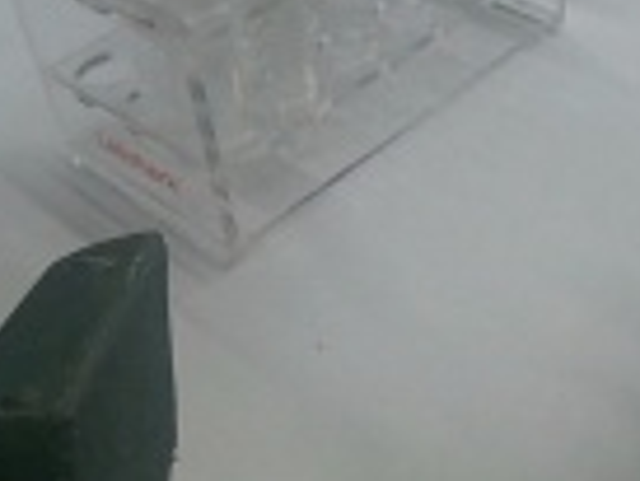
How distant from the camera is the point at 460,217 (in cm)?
29.0

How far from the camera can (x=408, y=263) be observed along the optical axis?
0.910ft

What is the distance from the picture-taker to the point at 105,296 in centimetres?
9.0

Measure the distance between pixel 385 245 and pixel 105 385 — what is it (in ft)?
0.68

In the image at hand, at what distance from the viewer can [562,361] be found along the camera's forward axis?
0.25 m

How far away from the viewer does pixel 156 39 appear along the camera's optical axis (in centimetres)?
24.3

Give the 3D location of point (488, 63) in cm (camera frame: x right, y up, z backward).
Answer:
(5.6, 5.8, -33.8)

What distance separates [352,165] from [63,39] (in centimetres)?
8.9

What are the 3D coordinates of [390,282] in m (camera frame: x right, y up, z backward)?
(0.019, -0.012, -0.273)

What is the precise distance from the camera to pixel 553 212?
28.7cm

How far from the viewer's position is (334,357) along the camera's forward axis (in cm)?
25.6

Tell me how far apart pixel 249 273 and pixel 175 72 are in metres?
0.06

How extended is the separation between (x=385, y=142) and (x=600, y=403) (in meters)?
0.12

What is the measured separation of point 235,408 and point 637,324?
0.10 metres

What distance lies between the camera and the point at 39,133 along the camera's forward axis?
0.34m

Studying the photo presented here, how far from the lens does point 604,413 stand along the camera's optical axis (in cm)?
23.5

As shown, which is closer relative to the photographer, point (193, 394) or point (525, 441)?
point (525, 441)

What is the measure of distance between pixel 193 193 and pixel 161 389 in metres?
0.18

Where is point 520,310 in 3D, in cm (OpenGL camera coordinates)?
(5.2, -1.8, -26.1)
